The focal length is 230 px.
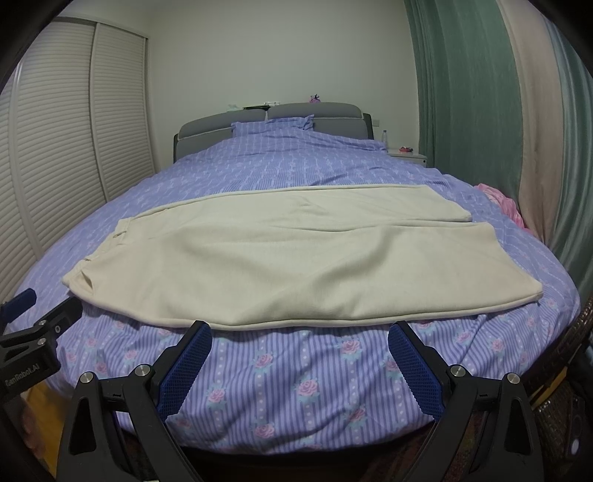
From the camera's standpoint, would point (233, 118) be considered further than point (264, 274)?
Yes

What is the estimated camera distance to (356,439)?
0.169 meters

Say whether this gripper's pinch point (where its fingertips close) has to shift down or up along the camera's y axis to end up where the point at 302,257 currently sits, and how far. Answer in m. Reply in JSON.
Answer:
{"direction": "up", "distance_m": 0.033}

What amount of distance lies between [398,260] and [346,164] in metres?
0.606

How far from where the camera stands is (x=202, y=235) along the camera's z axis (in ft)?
1.225

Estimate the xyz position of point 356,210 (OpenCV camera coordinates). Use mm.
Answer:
(120, -92, 463)

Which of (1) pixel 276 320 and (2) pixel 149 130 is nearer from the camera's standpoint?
(1) pixel 276 320

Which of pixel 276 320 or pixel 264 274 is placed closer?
pixel 276 320

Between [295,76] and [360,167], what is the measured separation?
63.66 inches

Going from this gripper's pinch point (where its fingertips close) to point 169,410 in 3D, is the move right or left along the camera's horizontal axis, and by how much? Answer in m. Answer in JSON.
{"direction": "left", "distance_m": 0.049}

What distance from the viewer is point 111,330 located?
0.237 meters

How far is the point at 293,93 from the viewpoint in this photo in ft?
5.735

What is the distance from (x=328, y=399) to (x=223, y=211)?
42.8 centimetres

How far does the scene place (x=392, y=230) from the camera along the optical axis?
369mm

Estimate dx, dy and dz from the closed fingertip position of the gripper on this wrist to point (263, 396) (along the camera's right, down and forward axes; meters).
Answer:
(-0.037, 0.107, 0.067)

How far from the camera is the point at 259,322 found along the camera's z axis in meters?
0.245

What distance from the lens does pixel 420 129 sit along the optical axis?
1.719m

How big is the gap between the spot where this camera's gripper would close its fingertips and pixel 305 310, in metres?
0.118

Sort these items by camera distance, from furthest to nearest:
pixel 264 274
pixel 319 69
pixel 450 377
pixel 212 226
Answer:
pixel 319 69 → pixel 212 226 → pixel 264 274 → pixel 450 377

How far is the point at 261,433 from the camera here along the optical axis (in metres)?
0.178

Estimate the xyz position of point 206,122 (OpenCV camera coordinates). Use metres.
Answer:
(-0.831, -1.186, 1.680)

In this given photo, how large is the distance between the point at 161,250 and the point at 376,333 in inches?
14.98

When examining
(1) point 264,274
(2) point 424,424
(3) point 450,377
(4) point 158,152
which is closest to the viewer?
(3) point 450,377

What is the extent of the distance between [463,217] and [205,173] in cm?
93.0

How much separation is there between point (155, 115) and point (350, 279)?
2.620 meters

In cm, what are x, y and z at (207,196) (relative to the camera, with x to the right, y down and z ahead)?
(-24.4, -15.4, 56.1)

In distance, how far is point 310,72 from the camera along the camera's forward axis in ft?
5.352
